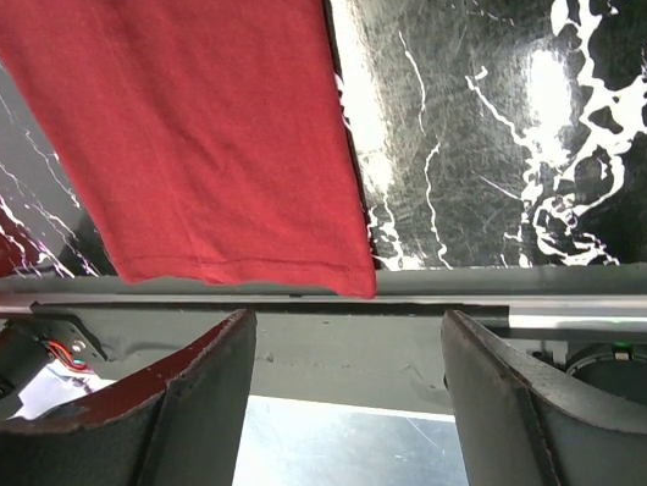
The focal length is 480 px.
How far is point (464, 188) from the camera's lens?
26.7cm

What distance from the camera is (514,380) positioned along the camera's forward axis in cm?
8.7

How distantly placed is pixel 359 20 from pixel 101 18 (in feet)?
0.490

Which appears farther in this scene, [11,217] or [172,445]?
[11,217]

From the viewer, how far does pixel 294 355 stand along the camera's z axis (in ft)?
1.398

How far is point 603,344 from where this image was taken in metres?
0.288

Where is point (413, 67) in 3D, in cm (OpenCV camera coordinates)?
(4.5, -8.7, 23.7)

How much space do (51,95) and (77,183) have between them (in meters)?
0.068

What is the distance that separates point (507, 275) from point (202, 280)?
0.767ft

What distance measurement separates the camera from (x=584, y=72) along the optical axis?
209 millimetres

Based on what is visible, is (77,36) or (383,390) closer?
(77,36)

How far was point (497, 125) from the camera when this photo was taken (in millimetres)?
239

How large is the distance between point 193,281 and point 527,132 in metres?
0.295

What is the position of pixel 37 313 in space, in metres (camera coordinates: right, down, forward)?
(-0.317, 0.078, 0.543)

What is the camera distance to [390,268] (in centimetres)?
32.5

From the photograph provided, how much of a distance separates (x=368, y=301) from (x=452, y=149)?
0.149 metres

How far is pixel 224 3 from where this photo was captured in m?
0.248

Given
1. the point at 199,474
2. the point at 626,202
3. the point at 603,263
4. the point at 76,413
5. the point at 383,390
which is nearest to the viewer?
the point at 76,413

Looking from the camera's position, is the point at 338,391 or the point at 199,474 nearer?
the point at 199,474

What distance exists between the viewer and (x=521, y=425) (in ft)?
0.256

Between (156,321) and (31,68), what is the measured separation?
0.245 m

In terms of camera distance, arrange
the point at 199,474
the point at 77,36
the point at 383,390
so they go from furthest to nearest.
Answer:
the point at 383,390 > the point at 77,36 > the point at 199,474

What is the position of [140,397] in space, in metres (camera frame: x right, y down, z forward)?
(-0.031, 0.026, 0.082)
